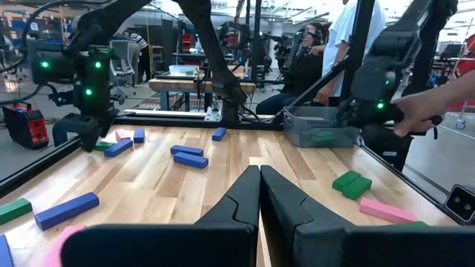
Lining up the fingers on the pink block at x=373, y=208 means moving them 0.206 m right and 0.186 m down.
On the wrist cam picture, the purple block at x=68, y=210 is away from where the fingers aim, vertically, by 0.163 m down.
Compared with the jaws, the purple block at x=68, y=210 is off to the left.
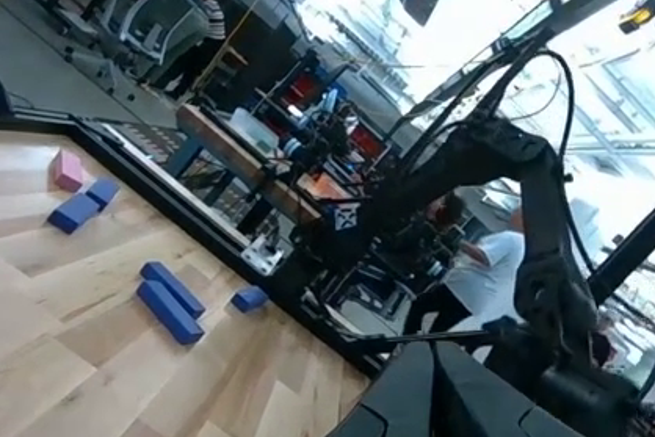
Compared with the jaws, the purple block at x=171, y=314 is off to the left.
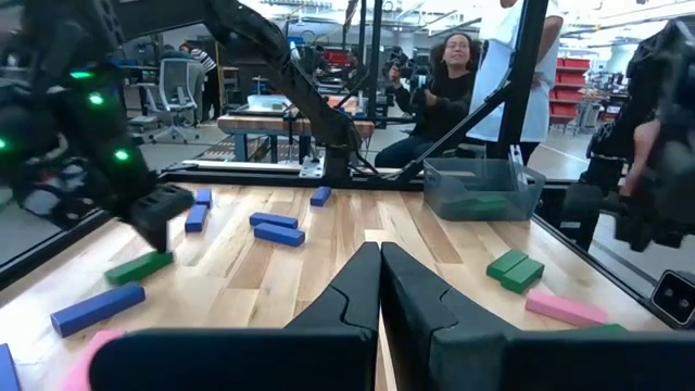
Compared with the jaws, the pink block at x=578, y=314 is off to the right.
